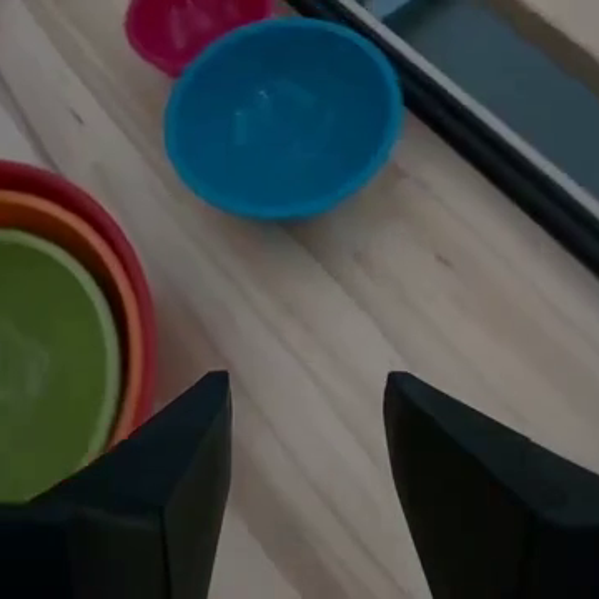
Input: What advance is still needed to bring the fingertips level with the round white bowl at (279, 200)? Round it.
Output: I can't spot any round white bowl.
Input: Where in the image can you see a blue bowl?
Output: (282, 113)
